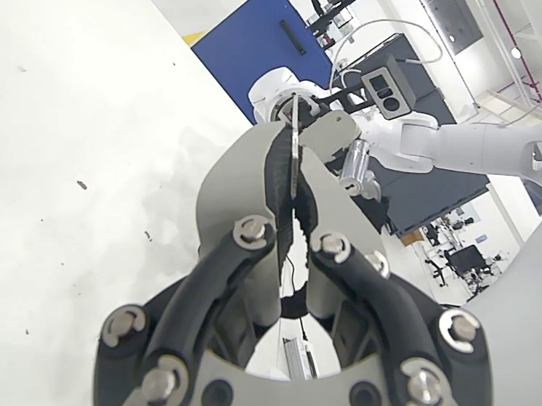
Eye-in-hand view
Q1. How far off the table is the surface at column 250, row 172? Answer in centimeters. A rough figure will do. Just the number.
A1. 21

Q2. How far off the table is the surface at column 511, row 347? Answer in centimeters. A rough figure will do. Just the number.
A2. 24

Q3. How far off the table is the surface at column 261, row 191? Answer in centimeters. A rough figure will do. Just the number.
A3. 21

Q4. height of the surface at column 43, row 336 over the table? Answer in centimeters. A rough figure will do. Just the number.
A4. 0

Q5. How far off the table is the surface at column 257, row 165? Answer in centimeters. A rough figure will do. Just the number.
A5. 22

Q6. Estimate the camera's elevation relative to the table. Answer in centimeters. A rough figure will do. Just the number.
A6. 26

